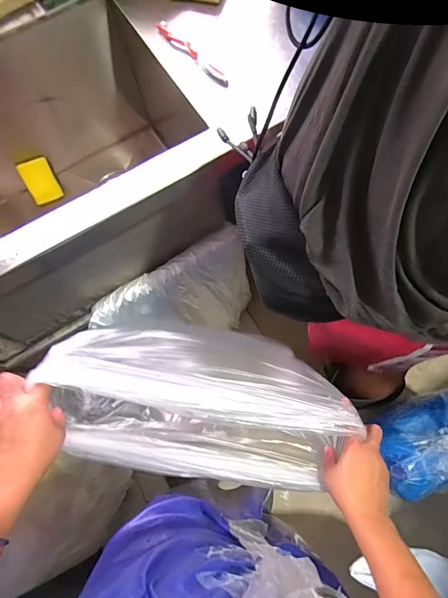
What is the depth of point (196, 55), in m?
0.66
